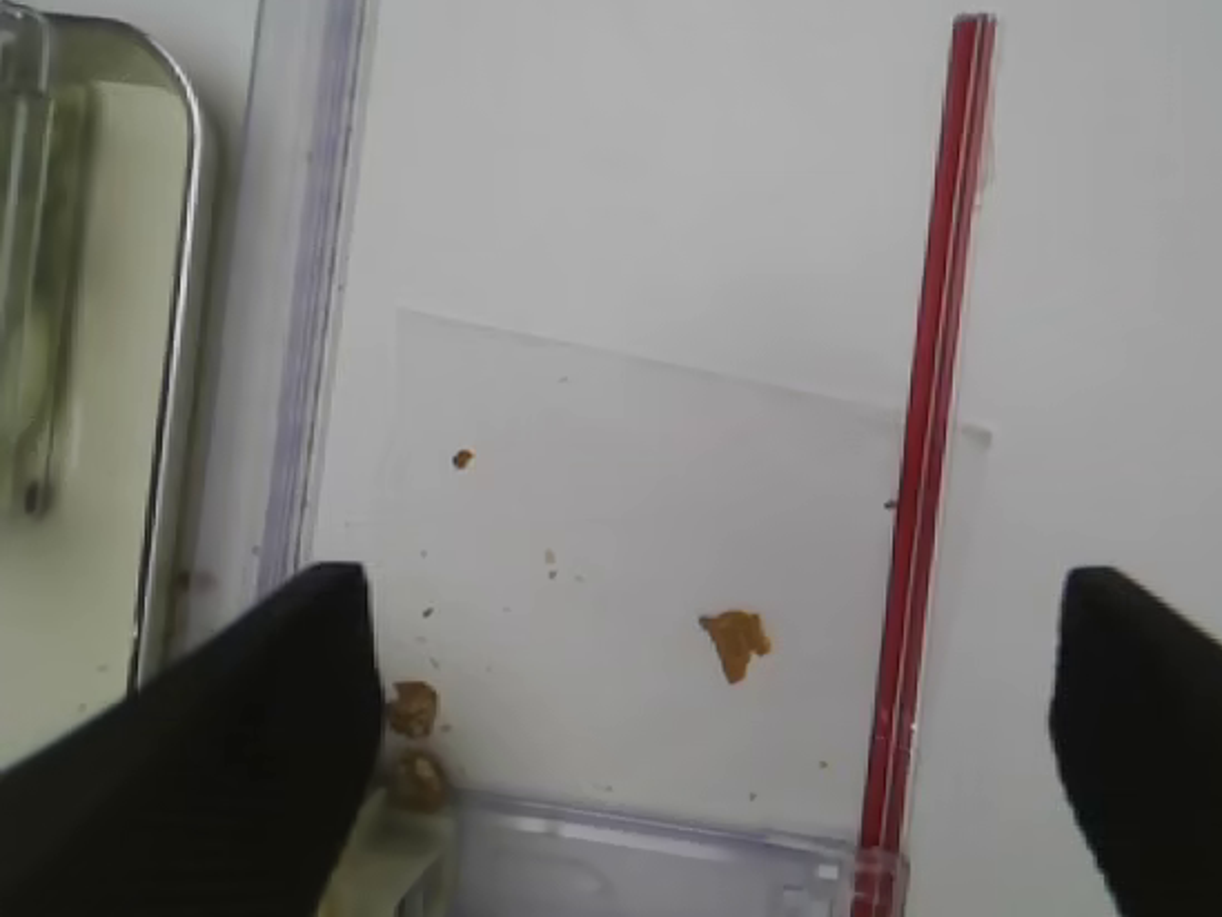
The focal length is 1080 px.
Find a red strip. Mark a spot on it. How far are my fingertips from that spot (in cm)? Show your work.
Where the fingertips would meet: pixel (717, 650), depth ≈ 11.9 cm
Red strip: pixel (971, 43), depth ≈ 27.7 cm
Forward = object depth − fingertip depth = 27.7 − 11.9 = 15.8 cm
Right of the fingertips ≈ 6.4 cm
Down from the fingertips ≈ -11.1 cm
Distance = √(forward² + right² + down²) = √(15.8² + 6.4² + (-11.1)²) = 20.3 cm
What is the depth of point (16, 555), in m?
0.29
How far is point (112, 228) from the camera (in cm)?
29.2
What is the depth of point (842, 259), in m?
0.28
